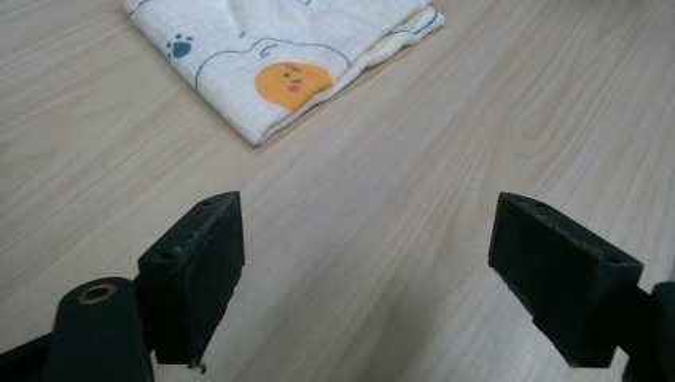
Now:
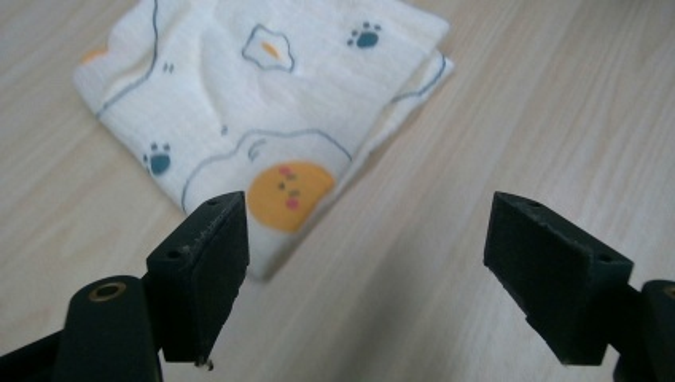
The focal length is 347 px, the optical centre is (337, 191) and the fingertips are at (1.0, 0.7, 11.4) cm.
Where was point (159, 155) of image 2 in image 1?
[182, 42]
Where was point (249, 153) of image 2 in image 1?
[261, 52]
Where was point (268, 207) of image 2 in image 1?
[272, 87]
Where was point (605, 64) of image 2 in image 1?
[571, 35]
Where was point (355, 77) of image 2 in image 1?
[361, 12]
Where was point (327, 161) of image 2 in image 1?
[328, 64]
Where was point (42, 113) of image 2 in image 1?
[78, 13]
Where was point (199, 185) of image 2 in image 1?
[214, 65]
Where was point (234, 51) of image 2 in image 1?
out of view
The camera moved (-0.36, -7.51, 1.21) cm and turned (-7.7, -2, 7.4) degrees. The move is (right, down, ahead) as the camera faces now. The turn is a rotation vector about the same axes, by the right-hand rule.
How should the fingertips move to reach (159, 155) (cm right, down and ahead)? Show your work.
Same point in image 1: (182, 42)
Lens distortion: small
Without the rotation = (182, 42) rotated by (7.7, 2, -7.4) degrees = (165, 8)
Shift in y = 8 - 155 = -147 px
Pixels from centre = 8 - 191 = -183 px
Depth = (focal length * move down - pixels from centre * move ahead) / shift = (347 * (-7.51) - (-183) * 1.21) / (-147) = (-2605.97 - (-221.43)) / (-147) = -2384.54 / (-147) = 16.2 cm
Right of the camera = (x - centre x) * depth / focal length = (159 - 337) * 16.2 / 347 = -8.3 cm
Down from the camera = (y - centre y) * depth / focal length = (155 - 191) * 16.2 / 347 = -1.7 cm
Offset = (right, down, depth) - fingertips = (-8.3, -1.7, 16.2) - (1.0, 0.7, 11.4) = (-9.3, -2.4, 4.8) cm
Between the fingers? no
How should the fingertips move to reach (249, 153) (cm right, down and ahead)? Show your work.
Same point in image 1: (261, 52)
Lens distortion: small
Without the rotation = (261, 52) rotated by (7.7, 2, -7.4) degrees = (248, 7)
Shift in y = 7 - 153 = -146 px
Pixels from centre = 7 - 191 = -184 px
Depth = (focal length * move down - pixels from centre * move ahead) / shift = (347 * (-7.51) - (-184) * 1.21) / (-146) = (-2605.97 - (-222.64)) / (-146) = -2383.33 / (-146) = 16.3 cm
Right of the camera = (x - centre x) * depth / focal length = (249 - 337) * 16.3 / 347 = -4.1 cm
Down from the camera = (y - centre y) * depth / focal length = (153 - 191) * 16.3 / 347 = -1.8 cm
Offset = (right, down, depth) - fingertips = (-4.1, -1.8, 16.3) - (1.0, 0.7, 11.4) = (-5.1, -2.5, 4.9) cm
Between the fingers? no
